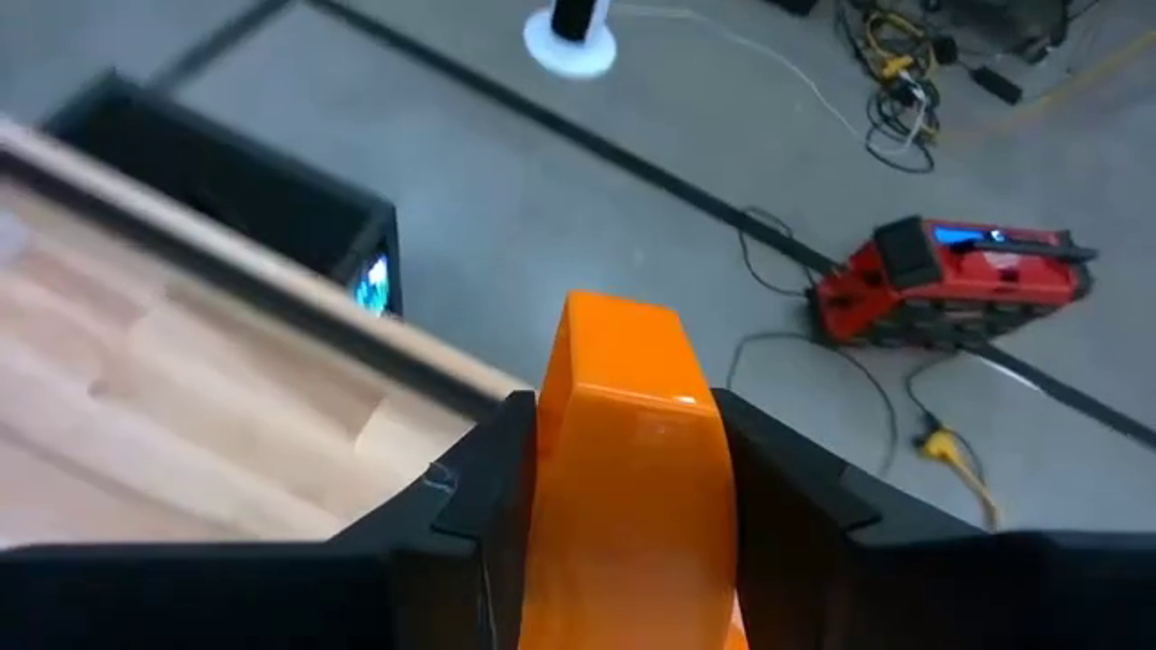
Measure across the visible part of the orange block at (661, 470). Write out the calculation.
True span ≈ 2.9 cm
Edges: (537, 470), (732, 470)
Span in pixels = 732 - 537 = 195 px
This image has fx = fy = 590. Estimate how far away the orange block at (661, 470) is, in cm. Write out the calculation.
Depth = focal length * true span / span in pixels = 590 * 2.9 / 195 = 8.8 cm
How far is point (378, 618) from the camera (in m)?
0.037
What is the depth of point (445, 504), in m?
0.064
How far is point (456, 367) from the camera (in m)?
0.429
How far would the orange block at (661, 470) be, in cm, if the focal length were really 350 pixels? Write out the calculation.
Depth = focal length * true span / span in pixels = 350 * 2.9 / 195 = 5.2 cm
